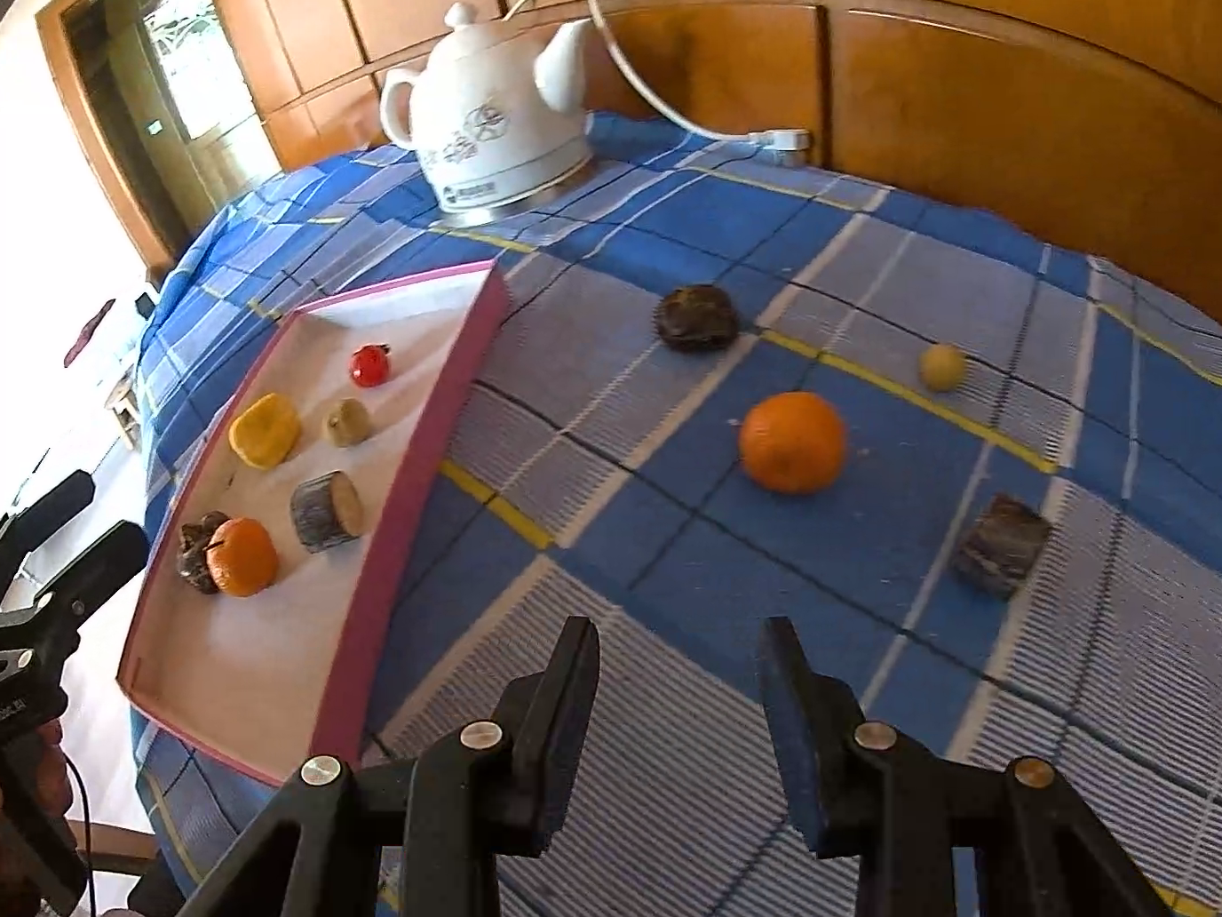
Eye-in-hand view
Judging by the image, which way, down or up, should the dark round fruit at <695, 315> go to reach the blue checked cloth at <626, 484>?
down
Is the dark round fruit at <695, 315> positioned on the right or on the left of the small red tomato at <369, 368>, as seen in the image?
right
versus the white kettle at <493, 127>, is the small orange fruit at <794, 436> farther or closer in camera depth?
closer
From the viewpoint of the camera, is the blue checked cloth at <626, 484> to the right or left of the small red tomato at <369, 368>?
right
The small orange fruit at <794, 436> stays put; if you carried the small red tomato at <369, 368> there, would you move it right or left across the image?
right
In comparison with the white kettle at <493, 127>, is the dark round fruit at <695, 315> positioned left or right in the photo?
right
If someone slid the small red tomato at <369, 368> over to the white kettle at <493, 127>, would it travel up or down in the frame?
up
